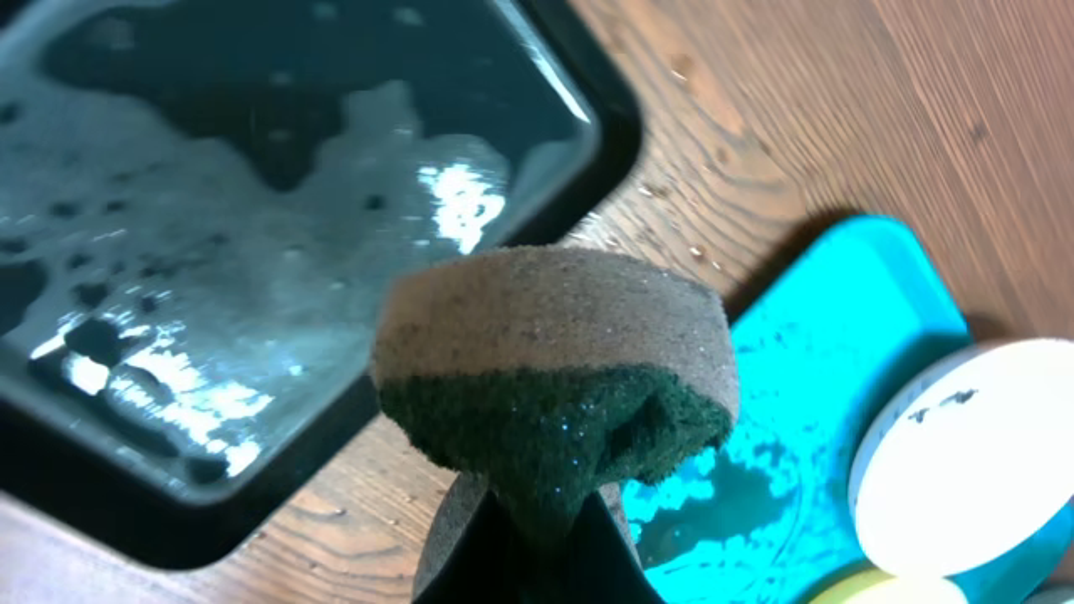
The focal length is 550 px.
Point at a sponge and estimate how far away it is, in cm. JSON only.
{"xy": [557, 378], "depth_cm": 7.5}
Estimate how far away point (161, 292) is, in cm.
22.0
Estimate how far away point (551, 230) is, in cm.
24.0
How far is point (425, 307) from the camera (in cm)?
8.4
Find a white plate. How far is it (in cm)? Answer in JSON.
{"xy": [960, 472], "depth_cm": 38.1}
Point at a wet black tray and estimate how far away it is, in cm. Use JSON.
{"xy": [265, 151], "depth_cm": 21.4}
